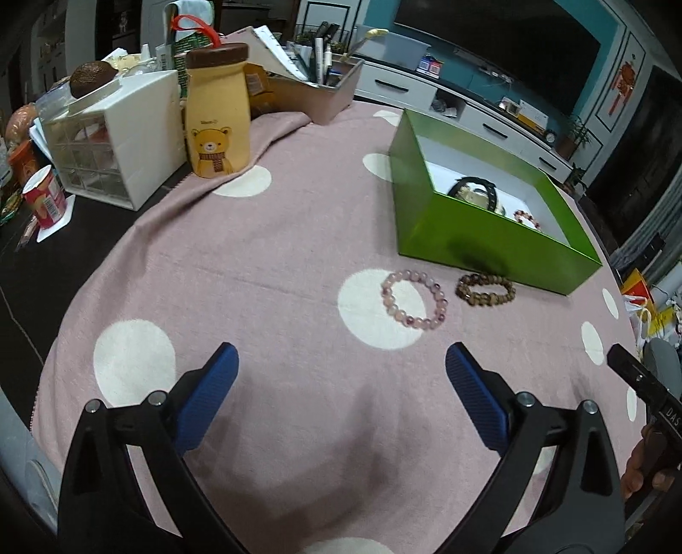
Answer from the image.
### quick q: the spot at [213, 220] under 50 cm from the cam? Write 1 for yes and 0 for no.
1

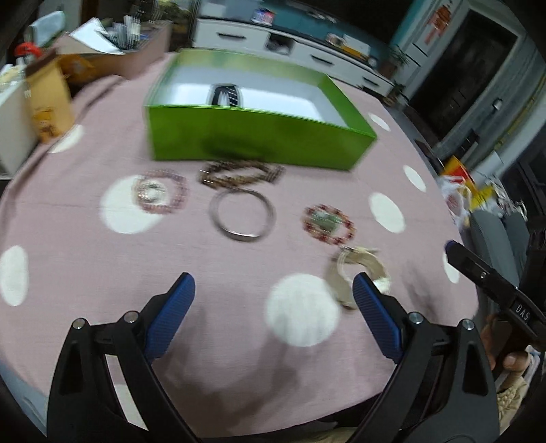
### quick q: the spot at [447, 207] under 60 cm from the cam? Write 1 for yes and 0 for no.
1

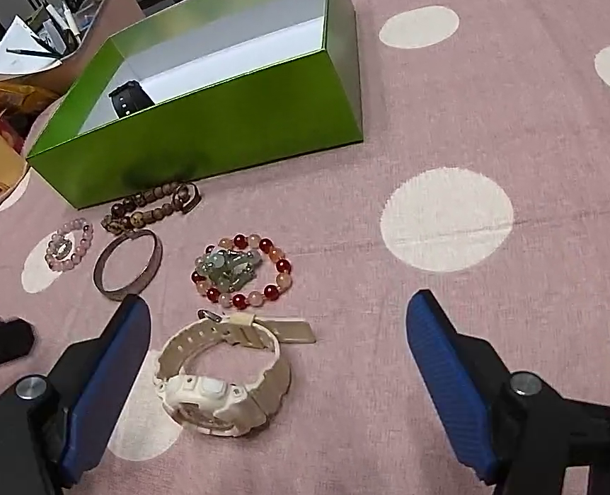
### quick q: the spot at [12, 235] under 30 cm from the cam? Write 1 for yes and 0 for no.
0

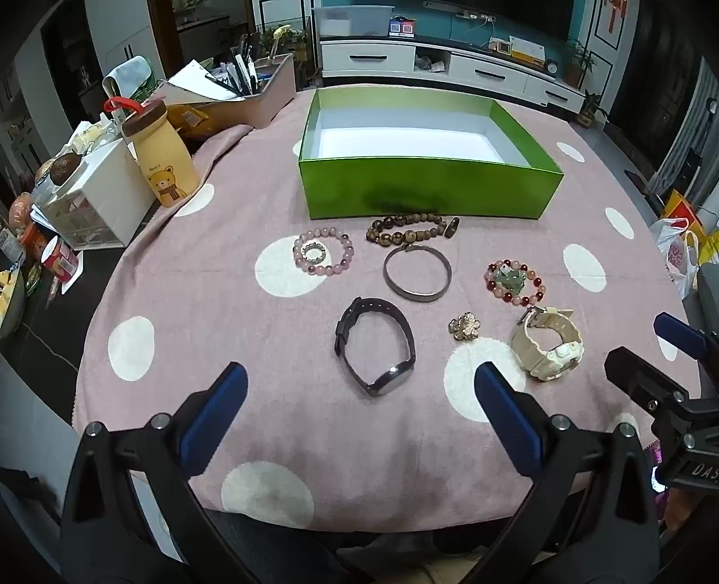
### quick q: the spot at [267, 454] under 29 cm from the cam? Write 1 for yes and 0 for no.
1

